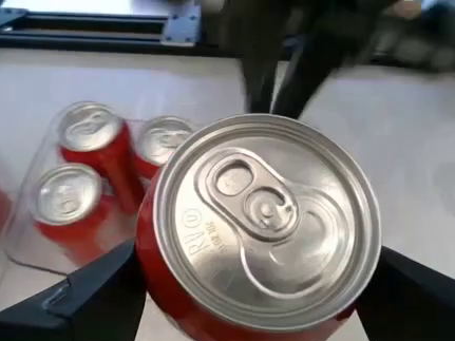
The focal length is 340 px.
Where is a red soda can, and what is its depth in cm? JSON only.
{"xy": [78, 216], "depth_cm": 25.1}
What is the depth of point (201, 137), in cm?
8.7
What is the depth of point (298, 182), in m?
0.086
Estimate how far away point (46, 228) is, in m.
0.254
